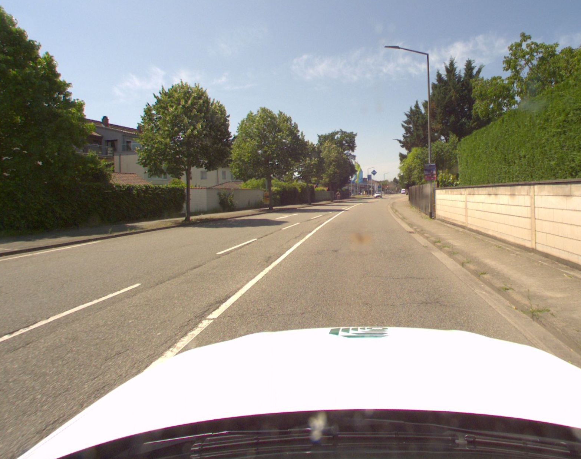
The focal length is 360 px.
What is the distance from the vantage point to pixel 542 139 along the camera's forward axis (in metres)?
7.53

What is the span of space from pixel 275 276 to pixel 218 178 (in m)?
61.3

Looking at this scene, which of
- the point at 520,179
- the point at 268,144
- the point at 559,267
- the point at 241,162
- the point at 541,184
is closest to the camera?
the point at 559,267

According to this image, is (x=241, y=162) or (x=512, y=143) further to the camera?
(x=241, y=162)

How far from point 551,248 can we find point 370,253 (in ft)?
13.0

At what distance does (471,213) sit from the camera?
11.3 meters

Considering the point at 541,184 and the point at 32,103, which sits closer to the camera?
the point at 541,184

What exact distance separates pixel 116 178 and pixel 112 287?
1611 cm

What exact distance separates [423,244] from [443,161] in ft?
46.4

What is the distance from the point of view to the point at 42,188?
678 inches

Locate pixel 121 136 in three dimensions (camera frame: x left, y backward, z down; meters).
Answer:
(19.19, -45.50, -10.93)

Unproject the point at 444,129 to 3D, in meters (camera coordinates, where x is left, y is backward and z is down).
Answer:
(-15.23, -32.58, -9.62)

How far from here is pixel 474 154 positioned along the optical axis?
42.3ft

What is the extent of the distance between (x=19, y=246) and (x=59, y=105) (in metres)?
8.21

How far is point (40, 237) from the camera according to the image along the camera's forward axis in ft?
47.2

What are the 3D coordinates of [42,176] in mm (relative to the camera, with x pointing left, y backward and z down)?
(10217, -17199, -2329)

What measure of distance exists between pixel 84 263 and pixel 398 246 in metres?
7.57

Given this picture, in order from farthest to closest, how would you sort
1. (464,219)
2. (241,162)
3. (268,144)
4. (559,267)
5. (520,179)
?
(268,144)
(241,162)
(464,219)
(520,179)
(559,267)

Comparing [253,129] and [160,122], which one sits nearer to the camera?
[160,122]

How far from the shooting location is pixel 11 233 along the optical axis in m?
15.4

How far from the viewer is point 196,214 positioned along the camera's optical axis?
26.4 meters

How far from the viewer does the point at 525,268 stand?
590 cm

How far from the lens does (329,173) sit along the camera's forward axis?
52307 millimetres
